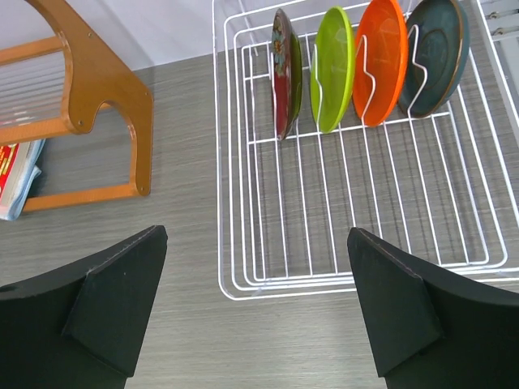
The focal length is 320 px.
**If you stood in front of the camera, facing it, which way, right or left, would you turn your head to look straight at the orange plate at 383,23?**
left

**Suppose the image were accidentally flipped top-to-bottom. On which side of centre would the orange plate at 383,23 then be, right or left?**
right

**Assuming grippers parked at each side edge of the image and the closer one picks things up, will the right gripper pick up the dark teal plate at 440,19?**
yes

